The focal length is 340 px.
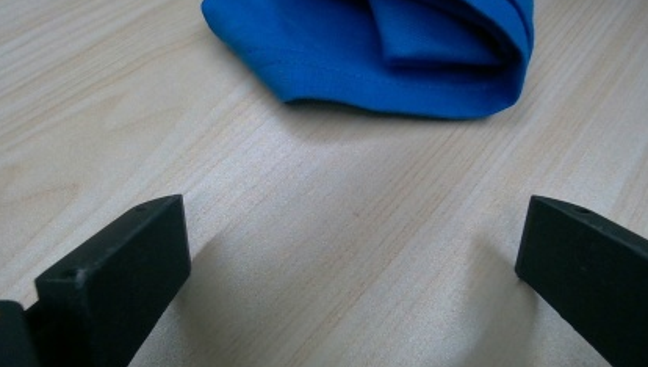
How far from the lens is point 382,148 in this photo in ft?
0.378

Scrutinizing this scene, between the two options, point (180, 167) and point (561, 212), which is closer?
point (561, 212)

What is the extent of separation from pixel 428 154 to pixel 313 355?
71mm

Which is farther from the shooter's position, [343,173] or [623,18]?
[623,18]

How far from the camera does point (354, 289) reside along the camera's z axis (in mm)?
95

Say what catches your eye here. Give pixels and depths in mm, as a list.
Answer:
- blue cloth (382,58): 121 mm

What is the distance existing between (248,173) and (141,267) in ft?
0.167

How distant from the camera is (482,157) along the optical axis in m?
0.114

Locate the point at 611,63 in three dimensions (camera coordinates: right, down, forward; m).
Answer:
(0.113, -0.047, 0.133)

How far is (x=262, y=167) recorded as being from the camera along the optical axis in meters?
0.112

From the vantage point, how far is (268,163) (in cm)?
11.2

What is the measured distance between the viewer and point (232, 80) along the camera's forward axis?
12.8 centimetres

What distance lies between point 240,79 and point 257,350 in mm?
93

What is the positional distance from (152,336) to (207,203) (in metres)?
0.039

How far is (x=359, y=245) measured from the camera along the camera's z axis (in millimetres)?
100

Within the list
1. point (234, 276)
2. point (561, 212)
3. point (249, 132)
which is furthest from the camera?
point (249, 132)

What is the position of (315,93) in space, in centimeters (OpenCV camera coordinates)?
(-0.3, -3.0, 11.2)

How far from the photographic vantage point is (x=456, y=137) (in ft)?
0.386
